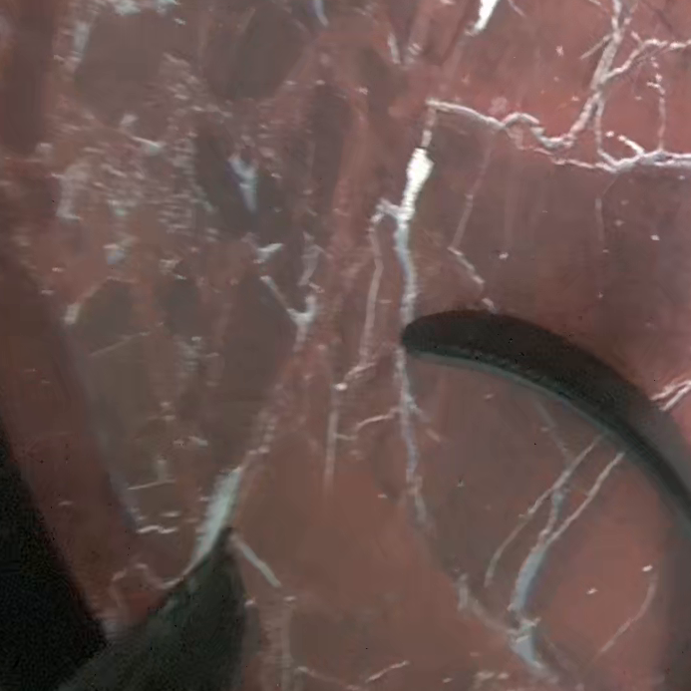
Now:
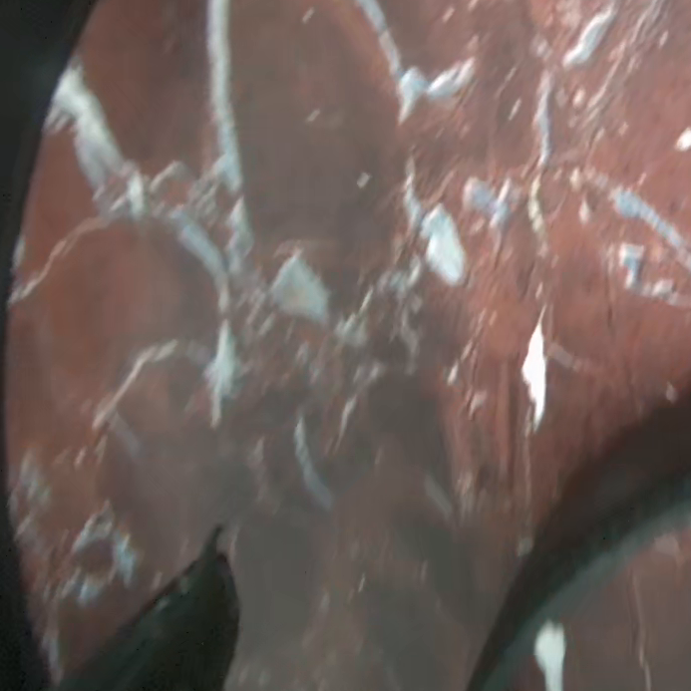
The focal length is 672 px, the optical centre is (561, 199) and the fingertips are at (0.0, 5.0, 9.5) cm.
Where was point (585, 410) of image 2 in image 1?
[506, 38]
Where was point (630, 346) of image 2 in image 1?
[550, 12]
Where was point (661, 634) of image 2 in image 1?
[487, 187]
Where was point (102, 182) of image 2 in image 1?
out of view
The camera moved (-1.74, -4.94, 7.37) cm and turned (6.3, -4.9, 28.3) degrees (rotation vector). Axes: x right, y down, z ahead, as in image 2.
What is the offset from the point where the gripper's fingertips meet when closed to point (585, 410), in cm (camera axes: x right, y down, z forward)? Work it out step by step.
Same point in image 1: (506, 38)
Lens distortion: small, but non-square pixels can throw off triangulation
Depth by eye: about 12.0 cm
Right of the camera: about 0.4 cm
Down from the camera: about 3.5 cm
From the fingertips = (right, down, depth) - fingertips = (0.4, 3.5, 12.0) - (0.0, 5.0, 9.5) = (0.4, -1.5, 2.5) cm
Between the fingers? no
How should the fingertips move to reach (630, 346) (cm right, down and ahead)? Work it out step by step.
Same point in image 1: (550, 12)
Lens distortion: small, but non-square pixels can throw off triangulation
Depth by eye: about 11.7 cm
Right of the camera: about 1.2 cm
Down from the camera: about 2.4 cm
From the fingertips = (right, down, depth) - fingertips = (1.2, 2.4, 11.7) - (0.0, 5.0, 9.5) = (1.2, -2.6, 2.2) cm
Between the fingers? no
